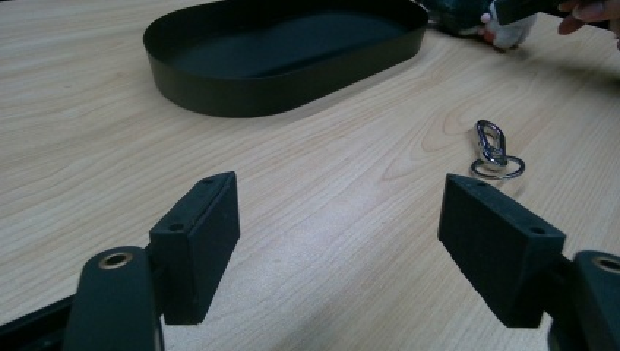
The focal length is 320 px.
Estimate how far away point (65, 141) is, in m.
0.20
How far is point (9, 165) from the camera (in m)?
0.18
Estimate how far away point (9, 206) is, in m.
0.16
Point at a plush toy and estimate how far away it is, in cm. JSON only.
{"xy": [465, 18], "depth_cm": 35.5}
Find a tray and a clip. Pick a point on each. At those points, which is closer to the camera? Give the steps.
Tray: pixel (250, 56), depth ≈ 29.7 cm
Clip: pixel (493, 160), depth ≈ 20.7 cm
Comparison: 20.7 < 29.7
Closer to the camera: clip
